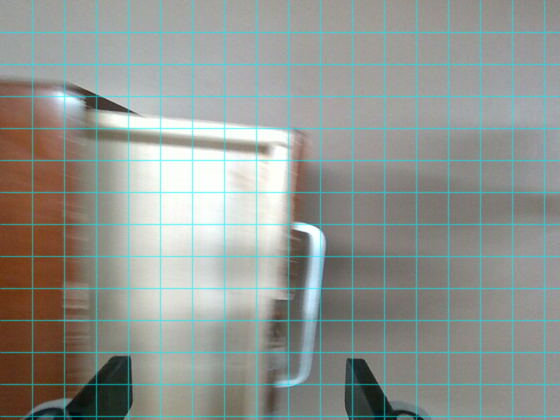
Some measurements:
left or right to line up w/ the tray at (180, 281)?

left

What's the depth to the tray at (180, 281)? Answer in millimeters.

364

